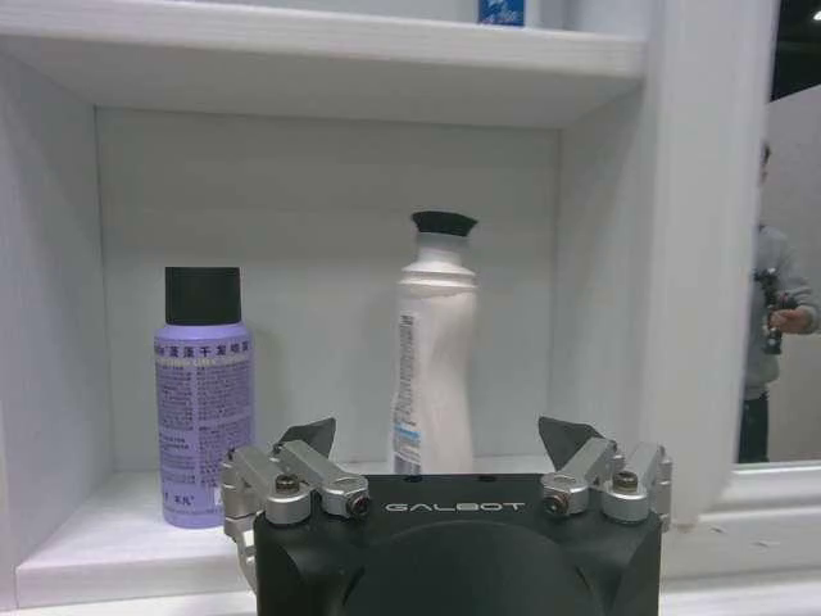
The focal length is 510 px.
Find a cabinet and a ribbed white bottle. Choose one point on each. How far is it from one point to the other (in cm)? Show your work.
Cabinet: pixel (322, 44), depth ≈ 19.7 cm
Ribbed white bottle: pixel (435, 348), depth ≈ 23.2 cm
Offset in the image plane ≈ 13.1 cm
Depth offset = 23.2 - 19.7 = 3.5 cm
Distance = sqrt(offset in the image plane^2 + depth offset^2) = sqrt(13.1^2 + 3.5^2) = 13.6 cm
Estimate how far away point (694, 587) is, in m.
0.229
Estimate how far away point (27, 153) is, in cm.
20.9
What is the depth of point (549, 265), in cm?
31.7
